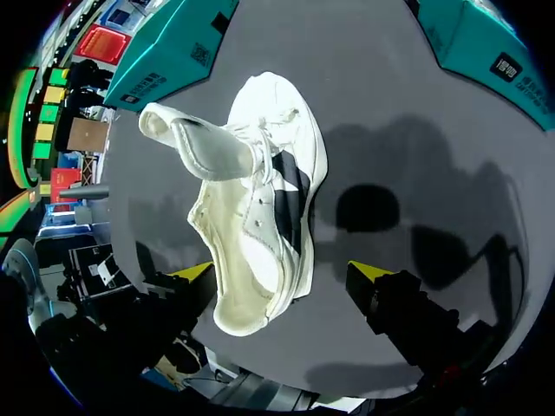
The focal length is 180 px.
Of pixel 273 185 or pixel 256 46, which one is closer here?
pixel 273 185

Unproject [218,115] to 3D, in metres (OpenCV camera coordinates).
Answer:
(-0.105, -0.139, 0.271)

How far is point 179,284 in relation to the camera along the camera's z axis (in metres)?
0.068

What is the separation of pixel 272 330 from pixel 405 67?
17.44 inches

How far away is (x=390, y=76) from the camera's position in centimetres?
16.8

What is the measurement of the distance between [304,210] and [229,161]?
104 millimetres

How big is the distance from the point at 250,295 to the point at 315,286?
9.1cm

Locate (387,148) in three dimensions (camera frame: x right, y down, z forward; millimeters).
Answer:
(121, -58, 180)

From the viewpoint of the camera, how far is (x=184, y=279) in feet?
0.246

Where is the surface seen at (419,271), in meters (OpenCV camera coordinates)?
(0.169, 0.089, 0.166)

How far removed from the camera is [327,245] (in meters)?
0.212

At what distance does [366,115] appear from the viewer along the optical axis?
187 mm

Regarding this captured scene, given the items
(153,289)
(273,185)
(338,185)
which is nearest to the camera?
(153,289)

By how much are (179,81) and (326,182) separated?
1.179 ft

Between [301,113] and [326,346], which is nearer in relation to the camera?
[301,113]

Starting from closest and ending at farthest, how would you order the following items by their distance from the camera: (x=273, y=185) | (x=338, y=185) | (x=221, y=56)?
1. (x=273, y=185)
2. (x=338, y=185)
3. (x=221, y=56)

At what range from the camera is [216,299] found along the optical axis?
287mm

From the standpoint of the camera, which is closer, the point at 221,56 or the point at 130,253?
the point at 221,56

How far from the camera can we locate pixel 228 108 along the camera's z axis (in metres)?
0.262

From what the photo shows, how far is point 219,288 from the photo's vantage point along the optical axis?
0.529 feet

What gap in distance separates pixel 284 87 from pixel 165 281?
0.200 metres

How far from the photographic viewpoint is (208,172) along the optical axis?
8.7 centimetres
